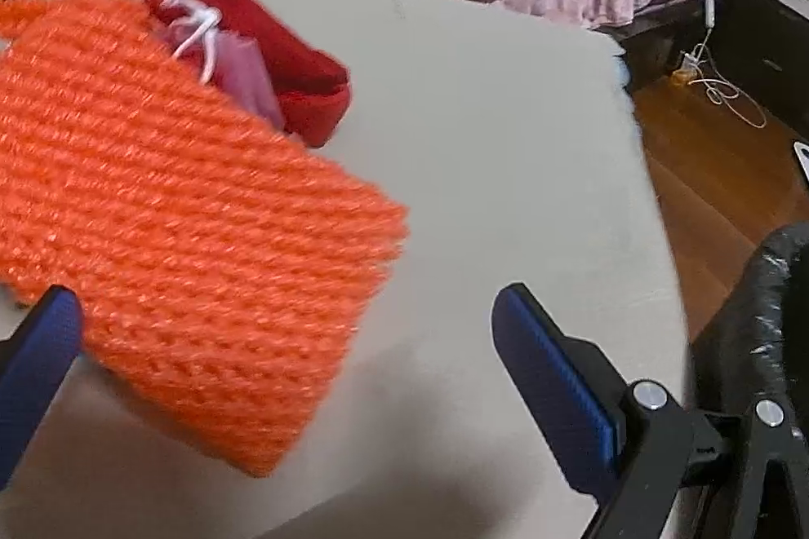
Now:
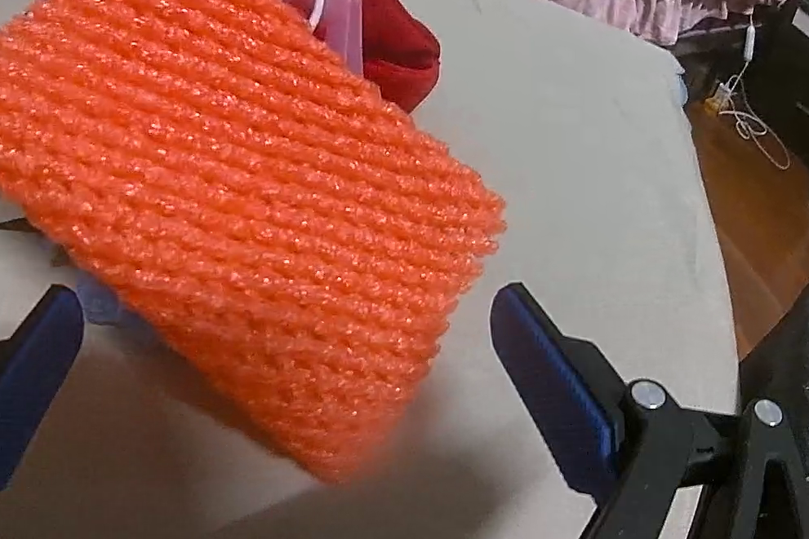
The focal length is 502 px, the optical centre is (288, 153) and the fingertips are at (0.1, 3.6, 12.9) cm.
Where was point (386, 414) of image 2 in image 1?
[296, 410]
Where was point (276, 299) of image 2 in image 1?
[182, 315]
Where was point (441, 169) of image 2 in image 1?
[333, 186]
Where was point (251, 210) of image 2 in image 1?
[155, 242]
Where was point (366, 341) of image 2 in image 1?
[270, 346]
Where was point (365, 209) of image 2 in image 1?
[262, 230]
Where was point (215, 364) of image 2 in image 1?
[132, 372]
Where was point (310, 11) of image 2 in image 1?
[204, 61]
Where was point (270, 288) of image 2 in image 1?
[175, 306]
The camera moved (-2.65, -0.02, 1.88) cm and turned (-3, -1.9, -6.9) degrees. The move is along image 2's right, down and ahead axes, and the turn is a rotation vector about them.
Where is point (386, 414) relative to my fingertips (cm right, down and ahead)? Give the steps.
In image 1: (296, 410)
Lens distortion: too large to triangulate
Depth: about 12.2 cm
Right of the camera: about 2.7 cm
Down from the camera: about 7.2 cm
From the fingertips = (right, down, depth) - fingertips = (2.7, 7.2, 12.2) - (0.1, 3.6, 12.9) = (2.6, 3.6, -0.7) cm
Would closing now pinch that exact spot? no
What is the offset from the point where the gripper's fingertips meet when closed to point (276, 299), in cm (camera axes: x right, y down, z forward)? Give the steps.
In image 1: (182, 315)
Lens distortion: too large to triangulate
Depth: about 11.7 cm
Right of the camera = (x - centre x) * depth / focal length = (276 - 288) * 11.7 / 502 = -0.3 cm
Down from the camera = (y - centre y) * depth / focal length = (299 - 153) * 11.7 / 502 = 3.4 cm
From the fingertips = (right, down, depth) - fingertips = (-0.3, 3.4, 11.7) - (0.1, 3.6, 12.9) = (-0.4, -0.2, -1.2) cm
Would closing now pinch that exact spot? yes
